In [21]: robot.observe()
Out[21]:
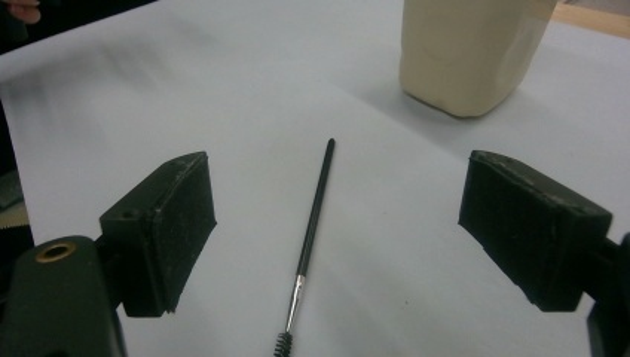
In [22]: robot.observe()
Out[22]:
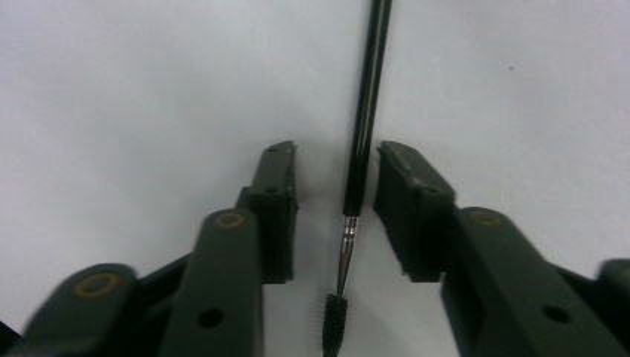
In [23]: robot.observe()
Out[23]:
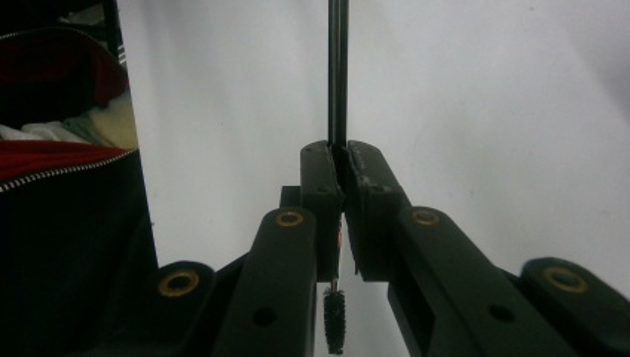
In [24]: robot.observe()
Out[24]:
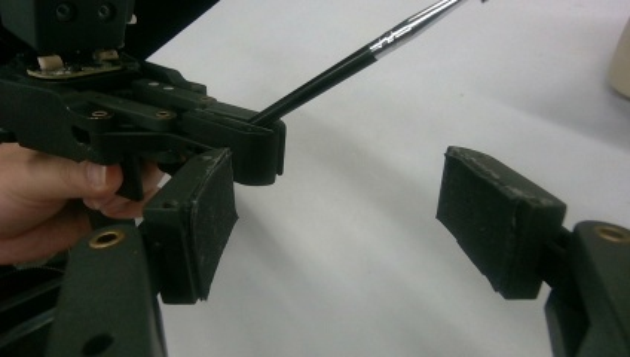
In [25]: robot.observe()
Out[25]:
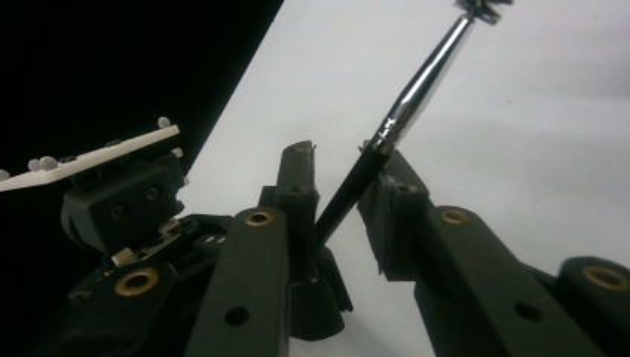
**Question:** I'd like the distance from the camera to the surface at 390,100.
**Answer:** 25.5 cm.

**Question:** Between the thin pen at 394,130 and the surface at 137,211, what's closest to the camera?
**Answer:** The thin pen at 394,130.

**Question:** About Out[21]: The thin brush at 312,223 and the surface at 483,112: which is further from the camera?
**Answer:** The surface at 483,112.

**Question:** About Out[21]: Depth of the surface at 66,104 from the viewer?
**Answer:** 34.7 cm.

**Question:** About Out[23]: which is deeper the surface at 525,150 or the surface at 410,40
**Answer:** The surface at 410,40.

